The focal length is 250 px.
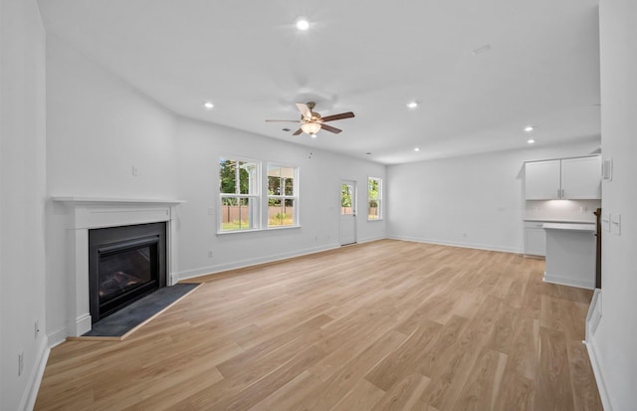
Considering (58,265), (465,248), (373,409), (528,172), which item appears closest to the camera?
(373,409)

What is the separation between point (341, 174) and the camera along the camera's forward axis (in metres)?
7.37

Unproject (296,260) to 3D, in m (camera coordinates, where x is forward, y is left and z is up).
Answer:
(5.69, 0.51, -1.25)

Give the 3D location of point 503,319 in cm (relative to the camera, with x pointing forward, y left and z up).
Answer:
(274, -203, -126)

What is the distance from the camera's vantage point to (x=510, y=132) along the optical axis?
507 centimetres

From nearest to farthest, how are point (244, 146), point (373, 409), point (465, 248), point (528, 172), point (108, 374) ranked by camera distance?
point (373, 409)
point (108, 374)
point (244, 146)
point (528, 172)
point (465, 248)

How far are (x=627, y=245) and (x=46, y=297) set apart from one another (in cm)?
424

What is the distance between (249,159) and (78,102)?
110 inches

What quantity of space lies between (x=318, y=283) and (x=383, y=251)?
3184mm

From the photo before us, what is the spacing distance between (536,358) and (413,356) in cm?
101

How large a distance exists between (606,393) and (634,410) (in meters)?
0.61

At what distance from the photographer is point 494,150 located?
6.71 m

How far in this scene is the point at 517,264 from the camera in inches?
209

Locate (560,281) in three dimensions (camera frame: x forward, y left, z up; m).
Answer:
(3.97, -3.86, -1.20)

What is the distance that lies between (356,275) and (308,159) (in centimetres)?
321

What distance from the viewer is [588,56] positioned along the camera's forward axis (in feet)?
8.16

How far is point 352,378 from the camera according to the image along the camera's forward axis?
182 cm

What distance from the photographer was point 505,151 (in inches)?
262

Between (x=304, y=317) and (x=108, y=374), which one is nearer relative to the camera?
(x=108, y=374)

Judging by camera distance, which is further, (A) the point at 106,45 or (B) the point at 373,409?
(A) the point at 106,45

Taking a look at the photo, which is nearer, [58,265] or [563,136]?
[58,265]

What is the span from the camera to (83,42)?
2396 millimetres

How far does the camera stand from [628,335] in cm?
127
